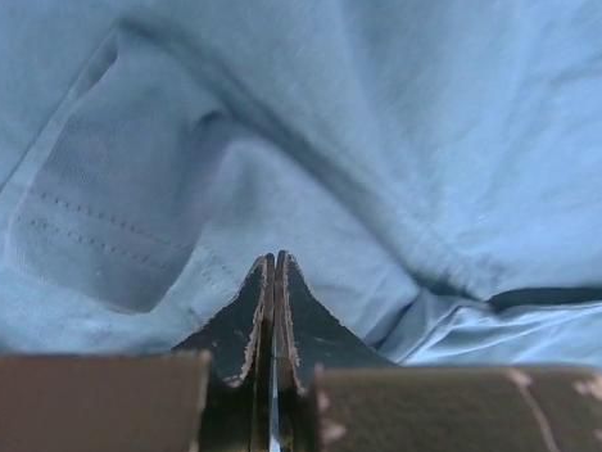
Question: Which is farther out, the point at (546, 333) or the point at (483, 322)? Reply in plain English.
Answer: The point at (546, 333) is further.

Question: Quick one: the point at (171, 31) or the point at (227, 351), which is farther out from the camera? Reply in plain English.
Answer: The point at (171, 31) sits farther back.

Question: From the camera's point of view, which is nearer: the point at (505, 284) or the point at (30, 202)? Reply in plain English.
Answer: The nearer one is the point at (30, 202).

